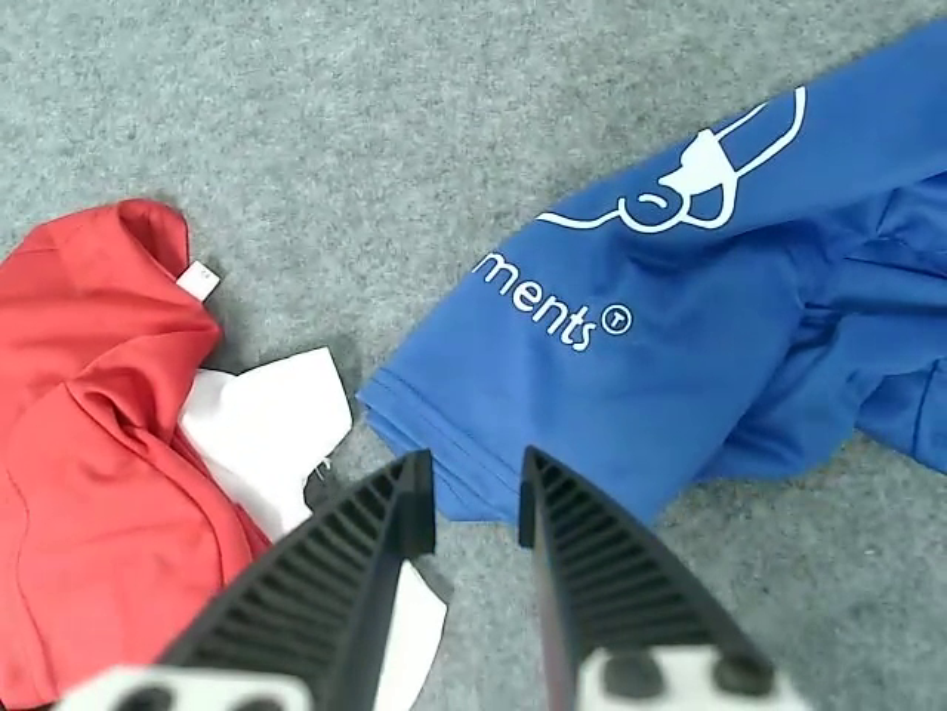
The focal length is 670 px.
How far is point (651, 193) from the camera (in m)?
0.270
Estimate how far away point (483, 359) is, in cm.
28.2
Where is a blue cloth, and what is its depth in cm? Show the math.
Position in the image: (731, 304)
Endpoints: (632, 168), (778, 478)
Apparent size = √((778 − 632)² + (478 − 168)²) = 343 px
Real size ≈ 13.8 cm
Depth = focal length × real size ÷ apparent size = 670 × 13.8 ÷ 343 = 27.0 cm
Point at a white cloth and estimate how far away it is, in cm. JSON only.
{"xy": [264, 425], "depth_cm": 27.8}
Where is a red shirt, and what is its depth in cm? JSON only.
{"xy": [120, 533], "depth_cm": 24.7}
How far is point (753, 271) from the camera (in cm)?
26.9
